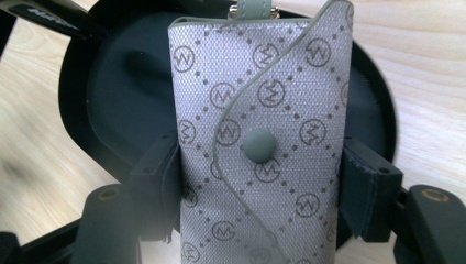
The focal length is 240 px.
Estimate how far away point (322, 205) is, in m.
0.080
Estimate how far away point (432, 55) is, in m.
0.126
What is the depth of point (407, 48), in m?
0.131
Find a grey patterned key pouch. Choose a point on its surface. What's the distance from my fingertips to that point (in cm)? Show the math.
Where the fingertips would meet: at (251, 150), depth ~ 11.2 cm
Grey patterned key pouch: at (261, 68), depth ~ 7.2 cm
Forward = object depth - fingertip depth = 7.2 - 11.2 = -4.0 cm
Right of the fingertips ~ 0.0 cm
Down from the fingertips ~ -2.7 cm
Total distance = sqrt(forward**2 + right**2 + down**2) = sqrt((-4.0)**2 + 0.0**2 + (-2.7)**2) = 4.8 cm
